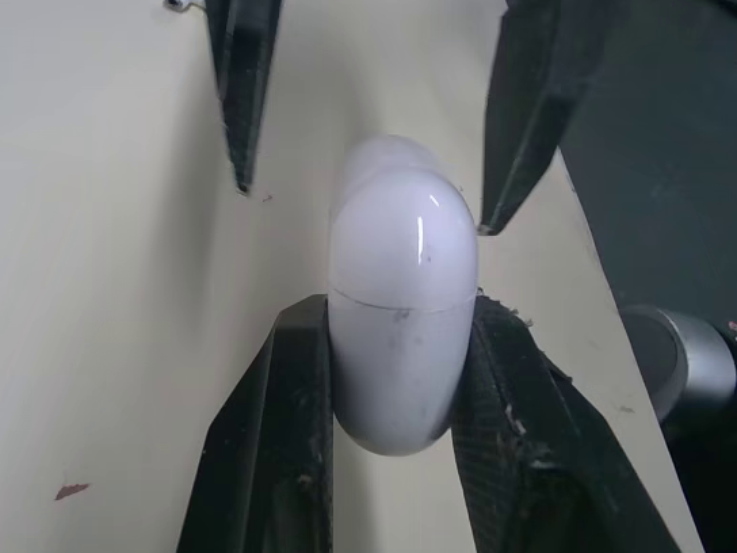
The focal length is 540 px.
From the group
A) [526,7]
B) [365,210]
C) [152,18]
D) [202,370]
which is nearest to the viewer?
[365,210]

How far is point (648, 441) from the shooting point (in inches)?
6.09

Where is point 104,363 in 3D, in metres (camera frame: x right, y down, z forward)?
(-0.071, 0.023, 0.139)

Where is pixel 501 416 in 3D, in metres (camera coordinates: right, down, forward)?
(0.016, 0.017, 0.064)

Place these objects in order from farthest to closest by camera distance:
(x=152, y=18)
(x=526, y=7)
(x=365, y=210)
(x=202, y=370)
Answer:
(x=152, y=18), (x=202, y=370), (x=526, y=7), (x=365, y=210)

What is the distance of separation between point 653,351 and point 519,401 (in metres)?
0.325

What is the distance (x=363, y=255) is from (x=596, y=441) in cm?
3.5

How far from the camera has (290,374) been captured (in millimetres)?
66

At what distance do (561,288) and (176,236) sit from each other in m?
0.130

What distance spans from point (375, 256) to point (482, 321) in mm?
19

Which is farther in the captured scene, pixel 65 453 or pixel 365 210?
pixel 65 453

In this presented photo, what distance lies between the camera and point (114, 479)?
123mm

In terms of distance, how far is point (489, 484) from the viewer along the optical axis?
2.64 inches

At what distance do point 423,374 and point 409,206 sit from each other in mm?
22

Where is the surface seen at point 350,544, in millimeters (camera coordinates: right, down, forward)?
(-4, 62, 123)

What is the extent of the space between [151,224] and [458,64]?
6.63 inches

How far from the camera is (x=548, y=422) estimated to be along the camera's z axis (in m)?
0.063

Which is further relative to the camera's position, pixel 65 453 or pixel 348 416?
pixel 65 453

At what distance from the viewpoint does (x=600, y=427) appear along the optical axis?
0.064m

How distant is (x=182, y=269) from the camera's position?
0.528ft

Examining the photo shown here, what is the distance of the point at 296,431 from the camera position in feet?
0.202

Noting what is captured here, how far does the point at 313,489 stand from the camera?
0.061 metres

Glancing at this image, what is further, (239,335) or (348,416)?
(239,335)
